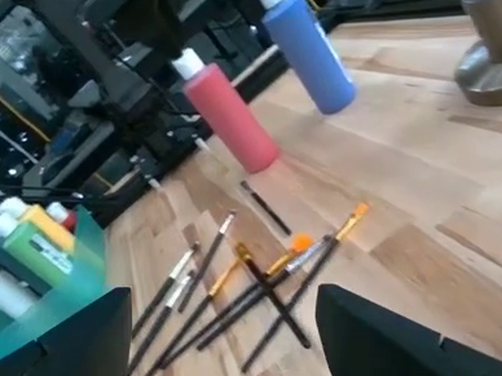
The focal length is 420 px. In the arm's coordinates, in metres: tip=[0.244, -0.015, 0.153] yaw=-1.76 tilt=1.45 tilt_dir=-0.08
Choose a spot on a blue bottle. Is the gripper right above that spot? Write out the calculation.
Blue bottle: at (296, 34)
Going straight down, the gripper lands: below the image
Gap right in the image ≈ 0.095 m
Gap up in the image ≈ 0.412 m
Image right, in the arm's axes = (cos(yaw), sin(yaw)) = (cos(-1.76), sin(-1.76)) = (-0.188, -0.982)
Image up, in the arm's axes = (-sin(yaw), cos(yaw)) = (0.982, -0.188)
Move = gap right × image right + gap up × image up = 0.095 × (-0.188, -0.982) + 0.412 × (0.982, -0.188) = (0.387, -0.171) m
Target = tip + move = (0.244, -0.015) + (0.387, -0.171) = (0.631, -0.186) m
Distance to move = √(0.387² + (-0.171)²) = 0.423 m
Lined up (within 0.02 m)? 0.423 ≥ 0.02, so no
